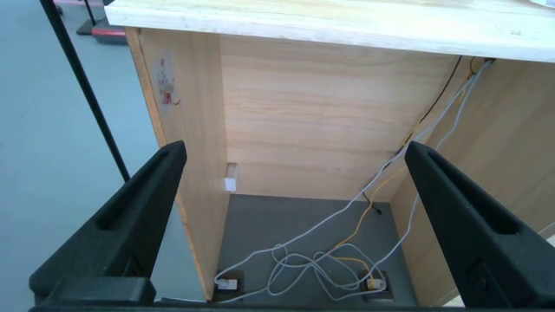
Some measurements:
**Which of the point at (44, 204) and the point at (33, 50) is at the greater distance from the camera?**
The point at (33, 50).

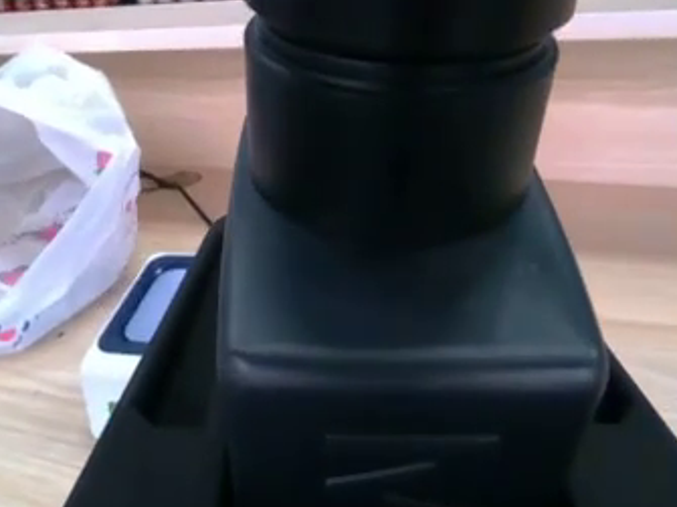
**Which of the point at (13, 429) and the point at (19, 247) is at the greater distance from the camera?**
The point at (19, 247).

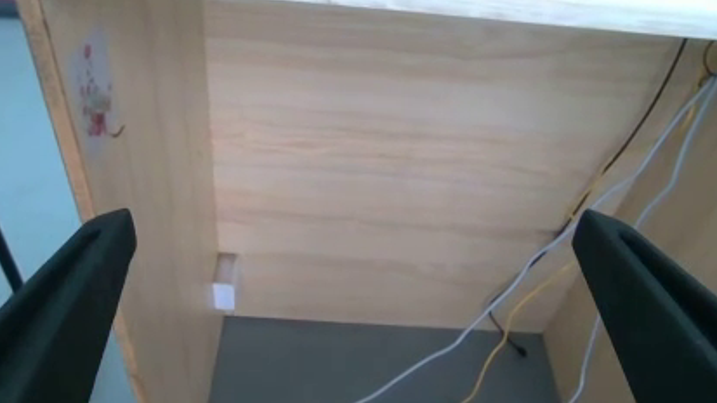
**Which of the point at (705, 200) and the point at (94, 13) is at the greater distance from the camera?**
The point at (705, 200).

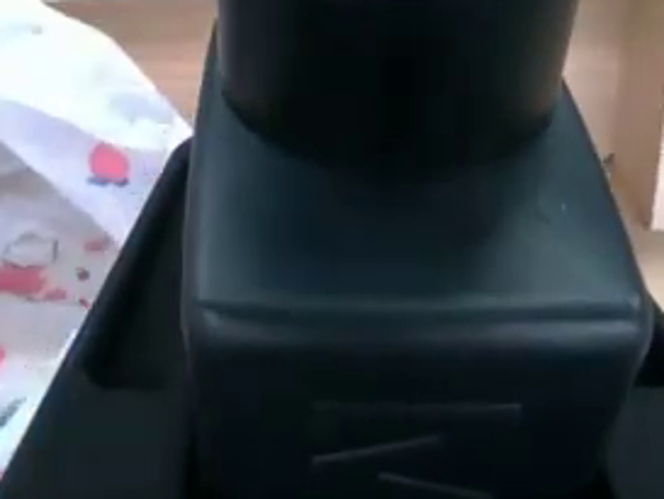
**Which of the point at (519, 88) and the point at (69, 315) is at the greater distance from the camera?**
The point at (69, 315).

